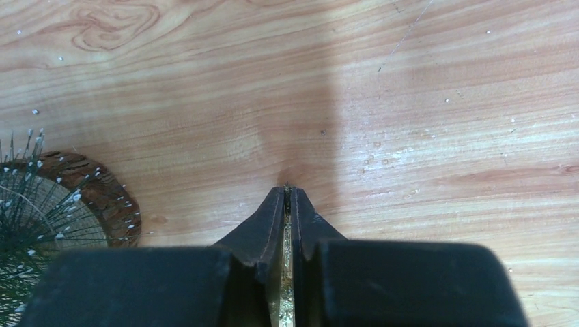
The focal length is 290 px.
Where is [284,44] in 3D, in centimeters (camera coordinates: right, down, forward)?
(-0.1, -5.3, 13.2)

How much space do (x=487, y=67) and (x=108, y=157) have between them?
0.189 metres

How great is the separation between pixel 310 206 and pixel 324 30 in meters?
0.077

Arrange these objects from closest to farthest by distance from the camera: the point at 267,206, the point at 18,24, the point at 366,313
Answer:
the point at 366,313 → the point at 267,206 → the point at 18,24

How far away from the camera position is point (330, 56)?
13.2cm

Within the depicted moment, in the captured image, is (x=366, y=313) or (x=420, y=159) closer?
(x=366, y=313)

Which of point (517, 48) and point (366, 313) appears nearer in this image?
point (366, 313)

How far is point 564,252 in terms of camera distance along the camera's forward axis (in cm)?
14.7

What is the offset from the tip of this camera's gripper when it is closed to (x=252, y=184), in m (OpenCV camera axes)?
(-0.011, -0.006, 0.002)

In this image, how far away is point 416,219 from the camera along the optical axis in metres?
0.149

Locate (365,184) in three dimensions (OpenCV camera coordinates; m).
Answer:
(0.040, 0.012, 0.146)

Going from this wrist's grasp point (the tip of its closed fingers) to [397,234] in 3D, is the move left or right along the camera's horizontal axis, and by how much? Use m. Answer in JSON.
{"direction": "right", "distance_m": 0.064}

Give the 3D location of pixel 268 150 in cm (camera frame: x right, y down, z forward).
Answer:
(-0.9, -0.6, 14.6)

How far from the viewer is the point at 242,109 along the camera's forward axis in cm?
14.2

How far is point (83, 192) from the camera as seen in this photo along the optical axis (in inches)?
5.25

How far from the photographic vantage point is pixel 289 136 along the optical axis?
0.469 ft

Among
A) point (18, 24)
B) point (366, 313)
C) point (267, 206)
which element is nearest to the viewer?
point (366, 313)

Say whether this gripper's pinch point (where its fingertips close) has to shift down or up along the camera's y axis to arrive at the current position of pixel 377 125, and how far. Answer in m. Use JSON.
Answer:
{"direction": "up", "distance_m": 0.035}

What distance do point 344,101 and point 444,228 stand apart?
3.28 inches

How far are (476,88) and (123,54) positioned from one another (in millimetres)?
165

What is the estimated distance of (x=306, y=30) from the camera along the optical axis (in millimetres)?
130

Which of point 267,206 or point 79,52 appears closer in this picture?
point 267,206

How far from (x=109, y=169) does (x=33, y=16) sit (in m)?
0.080

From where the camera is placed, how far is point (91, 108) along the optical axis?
14.8cm

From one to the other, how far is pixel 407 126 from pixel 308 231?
78mm

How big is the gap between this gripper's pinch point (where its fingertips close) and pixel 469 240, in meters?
0.103

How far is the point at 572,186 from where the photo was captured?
0.138 meters
